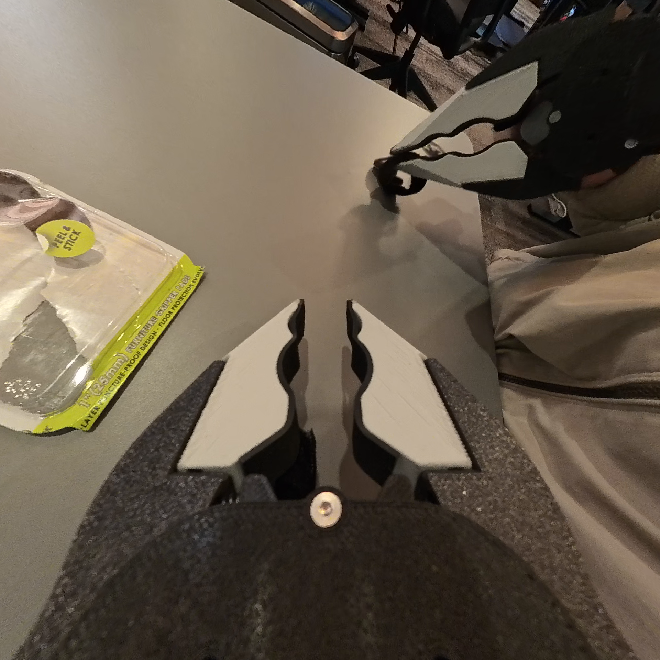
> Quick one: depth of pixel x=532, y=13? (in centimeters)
370.0
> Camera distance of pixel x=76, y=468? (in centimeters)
12.5
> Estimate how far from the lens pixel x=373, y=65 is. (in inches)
67.8
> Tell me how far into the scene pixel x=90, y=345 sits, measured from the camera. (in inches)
5.6
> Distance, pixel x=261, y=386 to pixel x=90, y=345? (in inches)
4.7
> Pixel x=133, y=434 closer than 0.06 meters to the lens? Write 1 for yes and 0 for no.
0
